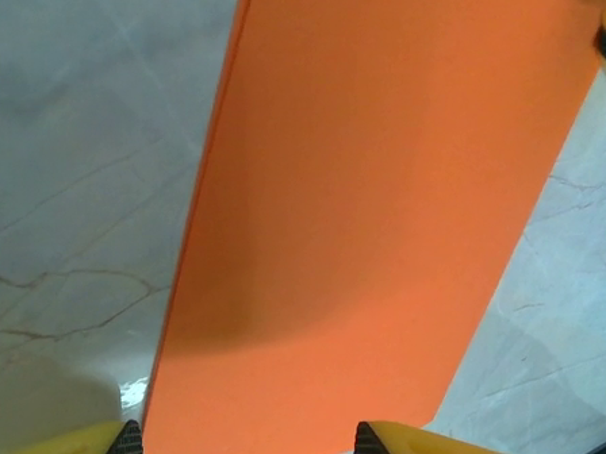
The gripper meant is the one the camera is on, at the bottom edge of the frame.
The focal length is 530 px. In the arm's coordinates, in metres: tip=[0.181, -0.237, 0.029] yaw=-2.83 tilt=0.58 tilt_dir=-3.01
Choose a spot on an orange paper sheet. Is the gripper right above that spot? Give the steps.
Orange paper sheet: at (410, 66)
Where the gripper would land: (205, 395)
Gap right in the image ≈ 0.041 m
Gap up in the image ≈ 0.057 m
Image right, in the arm's axes = (cos(yaw), sin(yaw)) = (cos(-2.83), sin(-2.83)) = (-0.952, -0.307)
Image up, in the arm's axes = (-sin(yaw), cos(yaw)) = (0.307, -0.952)
Move = gap right * image right + gap up * image up = 0.041 * (-0.952, -0.307) + 0.057 * (0.307, -0.952) = (-0.022, -0.067) m
Target = tip + move = (0.181, -0.237) + (-0.022, -0.067) = (0.159, -0.304) m
Length of the move = sqrt((-0.022)^2 + (-0.067)^2) = 0.071 m
Lined up (within 0.02 m)? 0.071 >= 0.02, so no
